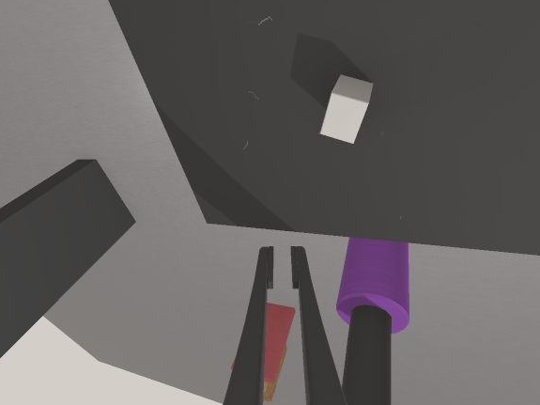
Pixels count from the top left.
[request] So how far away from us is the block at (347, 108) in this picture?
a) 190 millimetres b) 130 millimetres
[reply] a
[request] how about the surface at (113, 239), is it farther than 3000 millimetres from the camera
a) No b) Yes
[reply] a
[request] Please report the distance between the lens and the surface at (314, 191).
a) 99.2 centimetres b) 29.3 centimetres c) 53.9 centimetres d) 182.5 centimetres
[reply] b
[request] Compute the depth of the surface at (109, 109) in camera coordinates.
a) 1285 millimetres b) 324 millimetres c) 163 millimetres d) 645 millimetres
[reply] a
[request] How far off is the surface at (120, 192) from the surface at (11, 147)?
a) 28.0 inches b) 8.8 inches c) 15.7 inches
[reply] a
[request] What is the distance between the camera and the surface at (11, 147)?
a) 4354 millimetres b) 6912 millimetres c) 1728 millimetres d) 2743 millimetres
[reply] c
